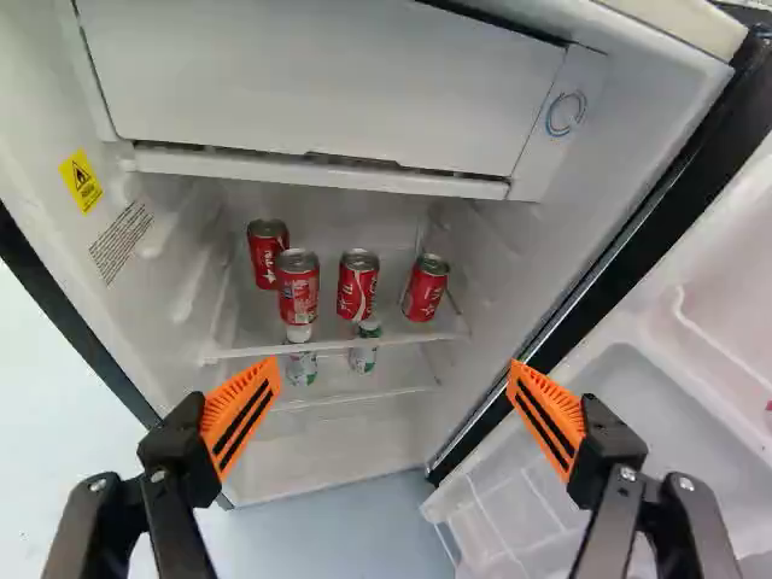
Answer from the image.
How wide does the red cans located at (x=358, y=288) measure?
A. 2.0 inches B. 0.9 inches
A
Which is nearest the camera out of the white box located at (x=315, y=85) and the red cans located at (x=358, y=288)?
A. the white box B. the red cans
A
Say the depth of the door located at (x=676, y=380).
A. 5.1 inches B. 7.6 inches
B
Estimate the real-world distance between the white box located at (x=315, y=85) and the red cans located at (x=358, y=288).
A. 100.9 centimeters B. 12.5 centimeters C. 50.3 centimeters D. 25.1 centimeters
D
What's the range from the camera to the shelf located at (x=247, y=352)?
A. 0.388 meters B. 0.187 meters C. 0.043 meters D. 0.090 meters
A
